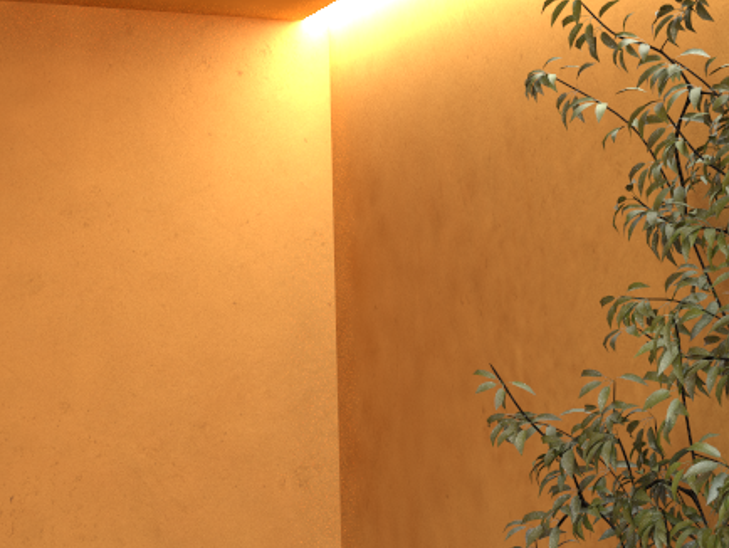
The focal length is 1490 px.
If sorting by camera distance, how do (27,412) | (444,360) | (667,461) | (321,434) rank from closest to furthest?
(667,461)
(444,360)
(27,412)
(321,434)

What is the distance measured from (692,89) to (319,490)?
343 centimetres

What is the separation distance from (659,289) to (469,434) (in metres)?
1.39

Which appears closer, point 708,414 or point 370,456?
point 708,414

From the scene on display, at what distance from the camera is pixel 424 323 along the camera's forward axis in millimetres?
5746

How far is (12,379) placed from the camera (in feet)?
20.2

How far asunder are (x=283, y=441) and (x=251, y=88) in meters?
1.54

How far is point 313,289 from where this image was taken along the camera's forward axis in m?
6.63

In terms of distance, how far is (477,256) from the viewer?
5.29 metres

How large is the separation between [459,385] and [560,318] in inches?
32.3

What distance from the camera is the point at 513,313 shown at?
16.5ft

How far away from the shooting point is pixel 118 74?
6358 mm

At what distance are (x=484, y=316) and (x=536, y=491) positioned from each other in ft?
2.25

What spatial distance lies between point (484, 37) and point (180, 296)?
6.34 feet

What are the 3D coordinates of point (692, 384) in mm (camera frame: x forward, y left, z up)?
(3410, -763, -256)

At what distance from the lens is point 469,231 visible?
535 cm

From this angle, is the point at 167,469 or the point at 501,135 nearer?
the point at 501,135

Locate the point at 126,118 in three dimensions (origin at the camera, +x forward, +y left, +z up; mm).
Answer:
(6365, 983, 648)

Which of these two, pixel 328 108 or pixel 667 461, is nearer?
pixel 667 461

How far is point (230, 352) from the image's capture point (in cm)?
649

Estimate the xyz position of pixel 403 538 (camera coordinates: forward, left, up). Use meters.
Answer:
(5.96, -0.16, -1.06)

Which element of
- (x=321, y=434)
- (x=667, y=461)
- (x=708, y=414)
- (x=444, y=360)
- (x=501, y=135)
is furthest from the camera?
(x=321, y=434)

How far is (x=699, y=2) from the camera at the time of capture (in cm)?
361
